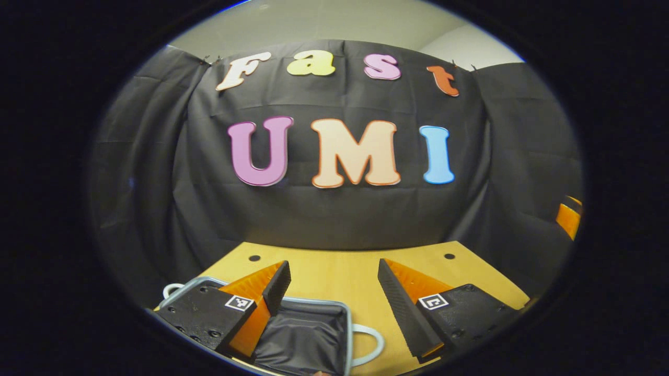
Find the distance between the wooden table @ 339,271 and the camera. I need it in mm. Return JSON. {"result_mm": 540}
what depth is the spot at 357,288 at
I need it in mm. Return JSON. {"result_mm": 441}
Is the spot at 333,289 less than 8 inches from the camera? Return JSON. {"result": false}
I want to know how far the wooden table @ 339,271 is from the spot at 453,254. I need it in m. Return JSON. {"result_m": 0.516}
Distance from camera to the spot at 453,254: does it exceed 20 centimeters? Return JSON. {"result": true}
